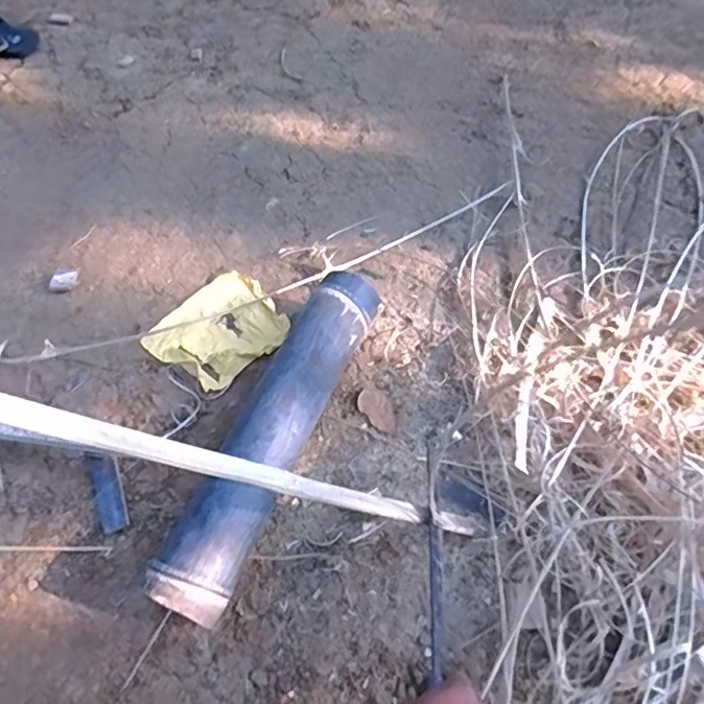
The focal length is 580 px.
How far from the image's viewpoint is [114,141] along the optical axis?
1143mm

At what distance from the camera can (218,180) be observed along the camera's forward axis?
3.537 feet

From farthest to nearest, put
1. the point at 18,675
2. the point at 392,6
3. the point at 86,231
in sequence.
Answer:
the point at 392,6
the point at 86,231
the point at 18,675

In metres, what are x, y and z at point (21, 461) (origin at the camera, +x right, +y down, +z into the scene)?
(-0.445, 0.147, 0.787)

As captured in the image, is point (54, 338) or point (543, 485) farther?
point (54, 338)

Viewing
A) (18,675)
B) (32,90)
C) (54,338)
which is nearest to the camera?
(18,675)

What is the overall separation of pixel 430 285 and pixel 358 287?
0.550 feet

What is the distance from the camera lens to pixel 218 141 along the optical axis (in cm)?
114.0

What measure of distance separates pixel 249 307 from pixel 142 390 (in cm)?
20.0

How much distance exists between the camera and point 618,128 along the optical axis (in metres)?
1.13

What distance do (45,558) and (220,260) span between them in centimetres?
50.0

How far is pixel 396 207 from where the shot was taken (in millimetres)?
1020

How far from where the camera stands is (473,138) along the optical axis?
3.685 feet

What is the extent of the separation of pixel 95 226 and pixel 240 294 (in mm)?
315

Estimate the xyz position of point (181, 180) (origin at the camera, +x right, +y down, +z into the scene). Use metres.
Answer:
(-0.322, -0.324, 1.102)

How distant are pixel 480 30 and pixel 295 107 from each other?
49.8 centimetres

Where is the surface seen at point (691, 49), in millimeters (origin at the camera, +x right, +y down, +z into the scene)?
(746, -663, 1281)

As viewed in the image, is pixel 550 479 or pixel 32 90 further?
pixel 32 90

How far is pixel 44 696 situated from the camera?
0.65 meters

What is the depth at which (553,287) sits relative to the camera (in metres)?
0.92

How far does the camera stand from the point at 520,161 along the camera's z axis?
1.08 m

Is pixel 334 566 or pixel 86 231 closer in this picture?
pixel 334 566

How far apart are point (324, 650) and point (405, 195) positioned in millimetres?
730
